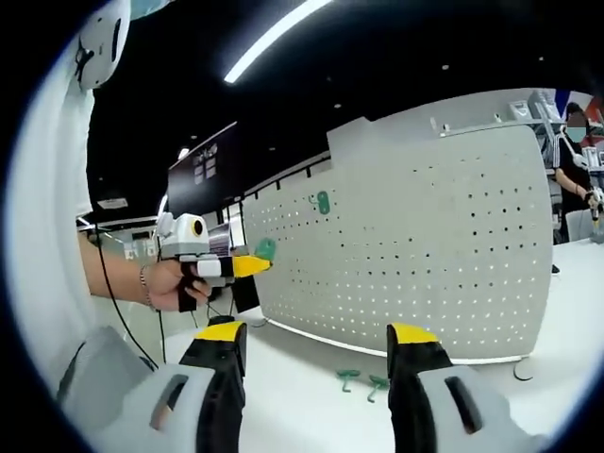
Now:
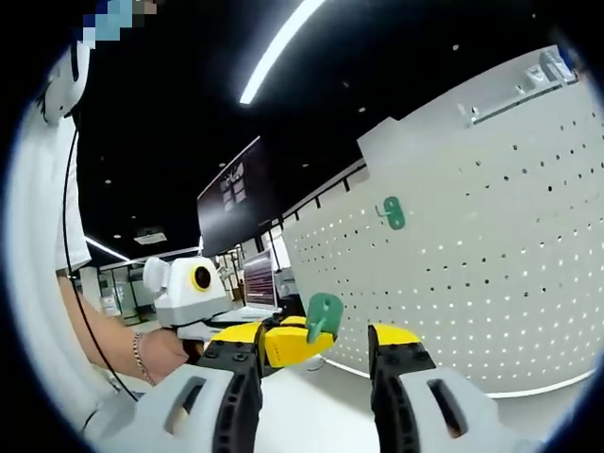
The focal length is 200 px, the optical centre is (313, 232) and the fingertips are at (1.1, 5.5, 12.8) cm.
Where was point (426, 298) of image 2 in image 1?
[363, 280]
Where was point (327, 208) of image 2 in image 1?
[285, 190]
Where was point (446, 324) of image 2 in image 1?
[381, 302]
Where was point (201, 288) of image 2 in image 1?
[196, 234]
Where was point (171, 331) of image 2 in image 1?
[174, 259]
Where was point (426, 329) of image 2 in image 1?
[363, 305]
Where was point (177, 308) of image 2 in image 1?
[182, 242]
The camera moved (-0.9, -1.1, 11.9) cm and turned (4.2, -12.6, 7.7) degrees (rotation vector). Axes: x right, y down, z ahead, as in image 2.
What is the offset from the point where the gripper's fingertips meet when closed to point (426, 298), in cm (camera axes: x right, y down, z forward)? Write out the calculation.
Match in image 1: (363, 280)
Lens distortion: too large to triangulate
Depth ≈ 22.8 cm
Right of the camera ≈ 15.2 cm
Down from the camera ≈ 9.0 cm
Offset = (right, down, depth) - fingertips = (15.2, 9.0, 22.8) - (1.1, 5.5, 12.8) = (14.1, 3.5, 10.0) cm
Between the fingers? no
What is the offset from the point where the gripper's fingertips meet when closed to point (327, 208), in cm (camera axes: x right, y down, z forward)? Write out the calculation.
Match in image 1: (285, 190)
Lens distortion: small
With the camera's turn undone = (285, 190) rotated by (-4.2, 12.6, -7.7) degrees = (325, 207)
Shift in x = 325 - 327 = -2 px, too small to triangulate
Depth ≈ 36.0 cm
Right of the camera = (x - centre x) * depth / focal length = (327 - 313) * 36.0 / 200 = 2.5 cm
Down from the camera = (y - centre y) * depth / focal length = (208 - 232) * 36.0 / 200 = -4.3 cm
Offset = (right, down, depth) - fingertips = (2.5, -4.3, 36.0) - (1.1, 5.5, 12.8) = (1.4, -9.8, 23.2) cm
Between the fingers? no
